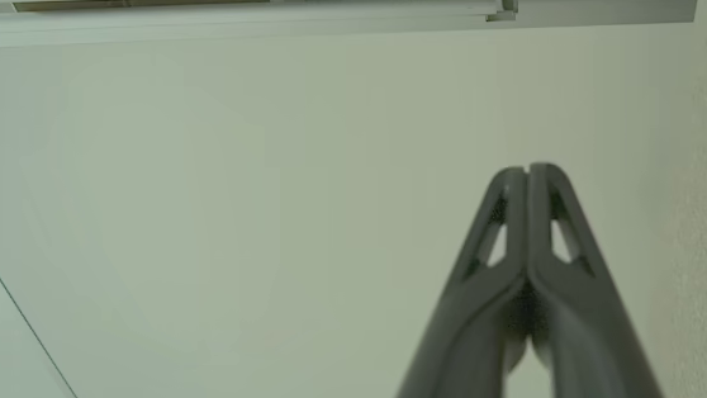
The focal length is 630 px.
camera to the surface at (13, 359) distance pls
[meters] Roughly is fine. 1.22m.
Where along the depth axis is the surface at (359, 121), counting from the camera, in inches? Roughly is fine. 32in.
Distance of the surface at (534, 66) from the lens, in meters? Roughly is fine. 0.73m.
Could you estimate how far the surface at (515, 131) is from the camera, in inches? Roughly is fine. 31in.
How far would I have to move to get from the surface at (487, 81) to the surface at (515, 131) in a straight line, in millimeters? 83mm.
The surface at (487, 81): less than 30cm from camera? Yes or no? No.
